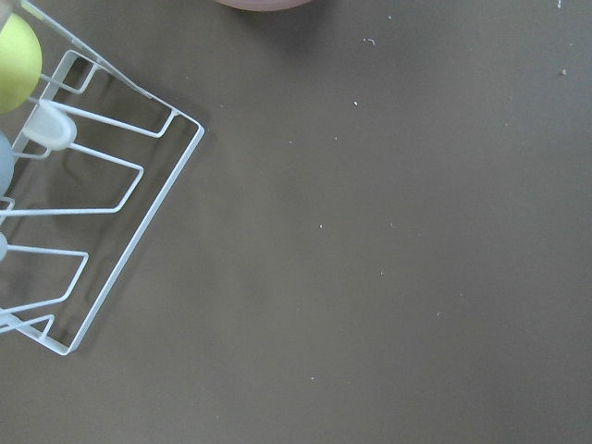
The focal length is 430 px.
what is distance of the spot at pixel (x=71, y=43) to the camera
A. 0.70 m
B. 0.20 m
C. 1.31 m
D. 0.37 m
D
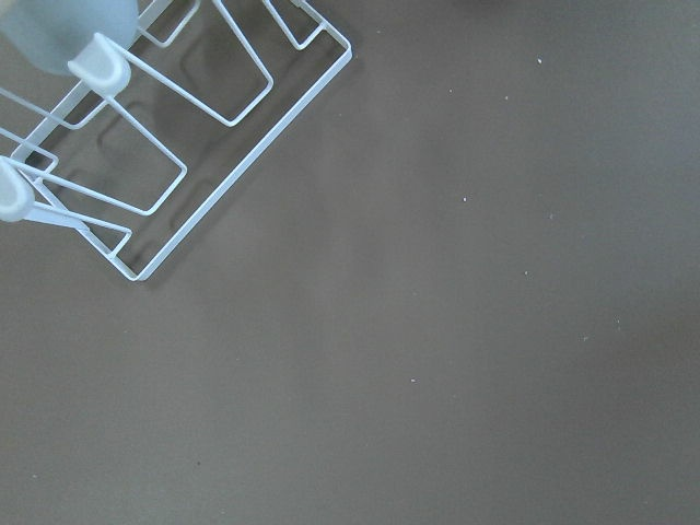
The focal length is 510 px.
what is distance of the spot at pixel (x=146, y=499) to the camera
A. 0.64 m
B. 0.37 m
B
